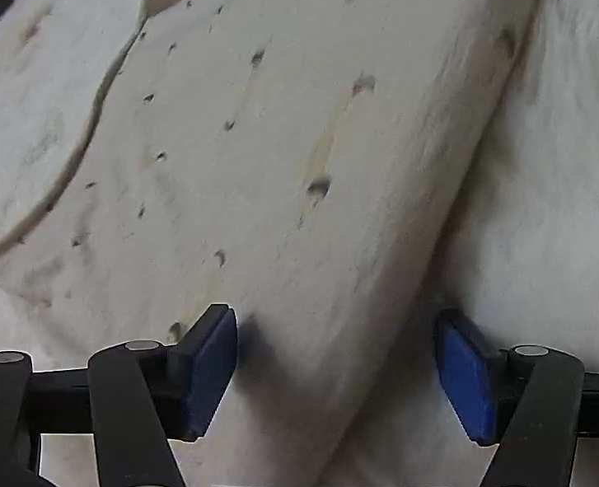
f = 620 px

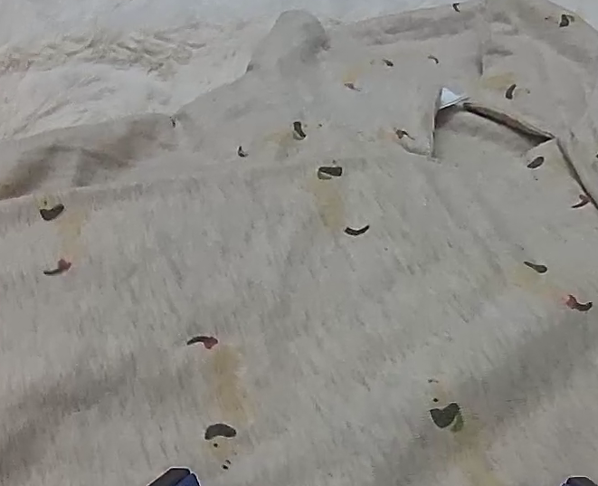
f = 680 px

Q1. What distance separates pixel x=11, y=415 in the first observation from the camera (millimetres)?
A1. Depth: 81mm.

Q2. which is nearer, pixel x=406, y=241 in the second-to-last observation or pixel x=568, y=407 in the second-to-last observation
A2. I'd say pixel x=568, y=407 in the second-to-last observation.

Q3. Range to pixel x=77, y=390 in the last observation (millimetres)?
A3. 176mm.

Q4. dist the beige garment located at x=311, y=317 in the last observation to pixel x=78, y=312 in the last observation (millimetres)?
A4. Close to 69mm.

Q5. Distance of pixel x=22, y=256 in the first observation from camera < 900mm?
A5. Yes.

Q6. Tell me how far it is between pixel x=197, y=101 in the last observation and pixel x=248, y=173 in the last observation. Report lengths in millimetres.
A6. The distance is about 70mm.

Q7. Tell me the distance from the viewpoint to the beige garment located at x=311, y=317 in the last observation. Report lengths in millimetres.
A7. The depth is 199mm.

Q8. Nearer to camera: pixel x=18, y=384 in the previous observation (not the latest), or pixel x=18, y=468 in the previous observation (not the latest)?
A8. Closer: pixel x=18, y=468 in the previous observation (not the latest)

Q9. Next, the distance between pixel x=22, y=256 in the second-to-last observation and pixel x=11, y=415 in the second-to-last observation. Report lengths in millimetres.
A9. Looks like 325mm.

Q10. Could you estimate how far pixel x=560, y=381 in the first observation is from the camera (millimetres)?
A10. 92mm from the camera.

